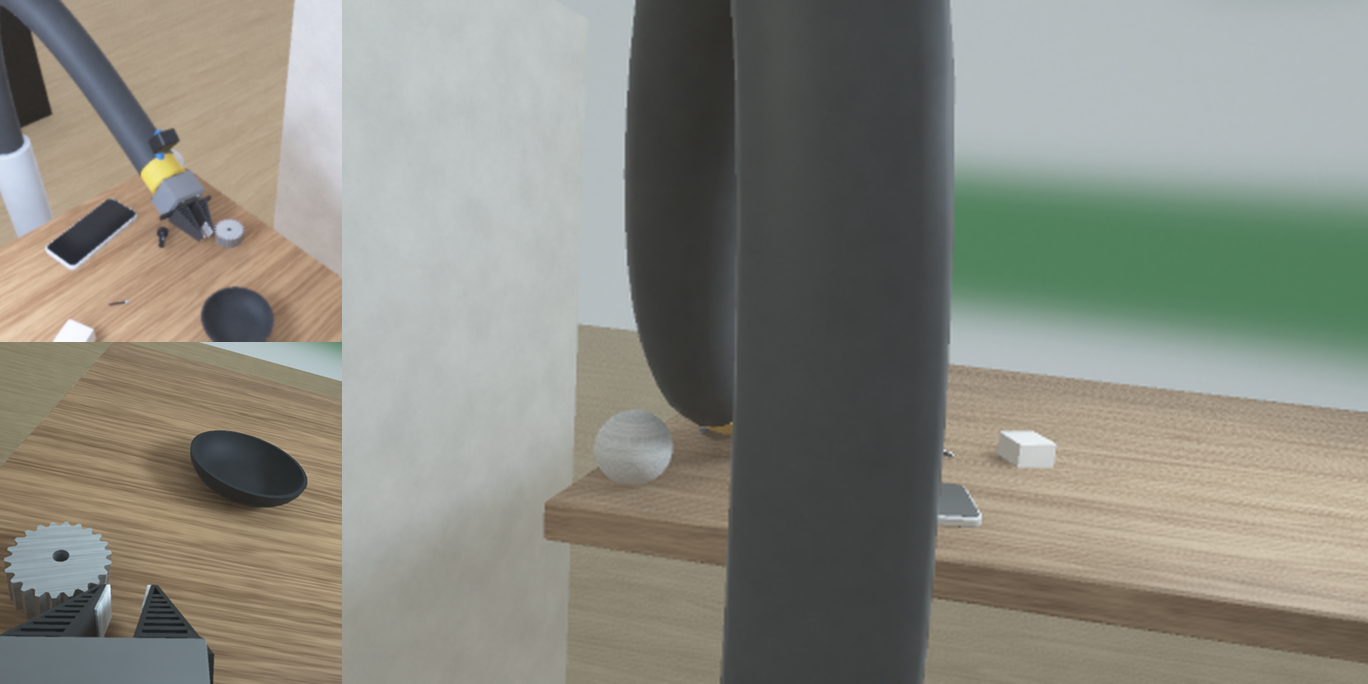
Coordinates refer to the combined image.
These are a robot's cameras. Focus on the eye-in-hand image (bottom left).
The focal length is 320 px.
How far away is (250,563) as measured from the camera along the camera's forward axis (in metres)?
0.201

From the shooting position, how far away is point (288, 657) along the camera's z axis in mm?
157

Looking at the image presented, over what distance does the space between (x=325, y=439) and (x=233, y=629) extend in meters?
0.321

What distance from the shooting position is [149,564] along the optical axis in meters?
0.184

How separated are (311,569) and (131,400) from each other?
0.838 feet

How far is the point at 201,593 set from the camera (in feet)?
0.578

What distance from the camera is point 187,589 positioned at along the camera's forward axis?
176mm

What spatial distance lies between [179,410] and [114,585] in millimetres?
249

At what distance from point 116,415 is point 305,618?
246 mm

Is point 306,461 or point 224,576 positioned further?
point 306,461

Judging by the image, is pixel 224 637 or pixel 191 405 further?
pixel 191 405

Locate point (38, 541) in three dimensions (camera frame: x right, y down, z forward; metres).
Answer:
(-0.062, 0.014, 0.155)

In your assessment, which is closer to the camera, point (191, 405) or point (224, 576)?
point (224, 576)

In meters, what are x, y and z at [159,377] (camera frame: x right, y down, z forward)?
(-0.016, -0.182, 0.435)

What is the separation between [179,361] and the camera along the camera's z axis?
51.4cm

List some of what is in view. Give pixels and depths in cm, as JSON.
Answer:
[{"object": "bowl", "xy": [246, 469], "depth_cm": 28.5}, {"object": "gear", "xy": [52, 576], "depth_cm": 14.2}]

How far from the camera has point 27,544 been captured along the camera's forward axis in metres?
0.152

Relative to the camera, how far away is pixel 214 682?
0.462ft
